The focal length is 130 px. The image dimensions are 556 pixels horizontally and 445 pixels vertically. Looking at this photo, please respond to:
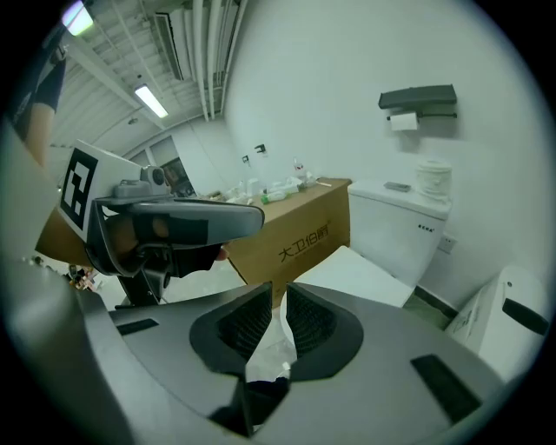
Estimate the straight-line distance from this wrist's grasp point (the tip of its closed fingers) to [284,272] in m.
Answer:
0.682

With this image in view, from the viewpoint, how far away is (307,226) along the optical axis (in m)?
0.703

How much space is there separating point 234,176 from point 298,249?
3.327 m

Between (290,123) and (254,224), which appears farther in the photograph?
(290,123)

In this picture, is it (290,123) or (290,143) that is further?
(290,143)

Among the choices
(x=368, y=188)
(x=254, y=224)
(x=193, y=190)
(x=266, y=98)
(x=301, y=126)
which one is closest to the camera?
(x=254, y=224)

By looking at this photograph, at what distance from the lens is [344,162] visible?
72.4 centimetres

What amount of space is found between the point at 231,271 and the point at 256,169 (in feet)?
6.235

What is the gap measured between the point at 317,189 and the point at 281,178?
979 millimetres

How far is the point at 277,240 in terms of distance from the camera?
0.654m

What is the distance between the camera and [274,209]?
2.345ft

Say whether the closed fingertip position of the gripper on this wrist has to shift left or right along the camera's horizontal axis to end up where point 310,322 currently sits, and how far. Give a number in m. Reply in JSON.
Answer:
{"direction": "right", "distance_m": 0.030}

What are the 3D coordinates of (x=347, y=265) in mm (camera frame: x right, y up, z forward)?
(293, -194, 499)

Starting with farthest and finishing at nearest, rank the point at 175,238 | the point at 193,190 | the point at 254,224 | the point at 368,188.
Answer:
the point at 193,190 > the point at 368,188 > the point at 254,224 > the point at 175,238

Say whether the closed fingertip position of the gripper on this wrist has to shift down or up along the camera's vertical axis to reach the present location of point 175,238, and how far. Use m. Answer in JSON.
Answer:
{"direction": "up", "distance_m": 0.039}

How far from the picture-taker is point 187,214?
81 millimetres

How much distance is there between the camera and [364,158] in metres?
0.593

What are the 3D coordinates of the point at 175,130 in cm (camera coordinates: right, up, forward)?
(-273.1, 234.8, 253.0)

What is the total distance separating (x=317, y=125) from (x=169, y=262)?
1003 millimetres

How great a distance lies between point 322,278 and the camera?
504mm

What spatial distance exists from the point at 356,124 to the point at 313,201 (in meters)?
0.468

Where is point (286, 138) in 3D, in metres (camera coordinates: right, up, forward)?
(0.076, 0.779, 1.145)

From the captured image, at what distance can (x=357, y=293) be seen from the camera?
0.393 meters

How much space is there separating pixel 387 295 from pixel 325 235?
48.6 cm

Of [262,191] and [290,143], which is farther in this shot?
[290,143]

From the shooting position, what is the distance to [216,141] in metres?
3.010

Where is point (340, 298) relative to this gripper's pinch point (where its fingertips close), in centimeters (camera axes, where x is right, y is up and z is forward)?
(4.8, 0.2, -3.4)
